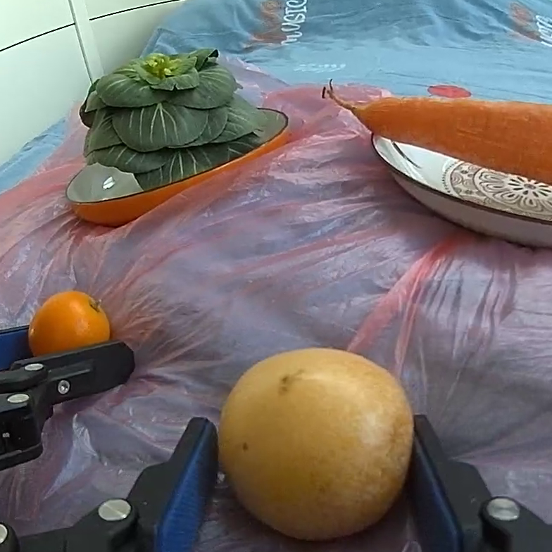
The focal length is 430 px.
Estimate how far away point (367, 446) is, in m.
0.089
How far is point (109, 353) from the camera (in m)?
0.146
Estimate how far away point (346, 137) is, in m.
0.242
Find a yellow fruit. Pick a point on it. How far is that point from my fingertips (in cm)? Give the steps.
Where the fingertips would meet: at (311, 433), depth ≈ 12.9 cm
Yellow fruit: at (318, 427), depth ≈ 9.0 cm
Ahead = object depth - fingertip depth = 9.0 - 12.9 = -3.9 cm
Right of the fingertips ≈ 0.1 cm
Down from the fingertips ≈ -1.2 cm
Straight-line distance = sqrt(ahead^2 + right^2 + down^2) = sqrt((-3.9)^2 + 0.1^2 + (-1.2)^2) = 4.1 cm
